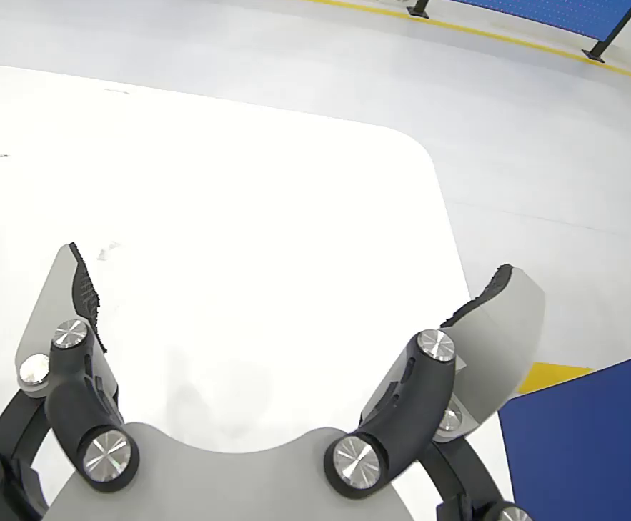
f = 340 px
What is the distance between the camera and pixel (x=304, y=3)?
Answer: approximately 210.0 cm
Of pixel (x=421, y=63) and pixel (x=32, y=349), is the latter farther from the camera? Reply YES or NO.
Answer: NO
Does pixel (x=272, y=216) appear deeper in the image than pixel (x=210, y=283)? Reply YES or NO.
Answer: YES
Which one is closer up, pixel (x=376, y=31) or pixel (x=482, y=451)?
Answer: pixel (x=482, y=451)
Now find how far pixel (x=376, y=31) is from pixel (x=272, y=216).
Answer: approximately 227.8 cm
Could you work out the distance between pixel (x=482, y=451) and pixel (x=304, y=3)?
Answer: approximately 256.4 cm
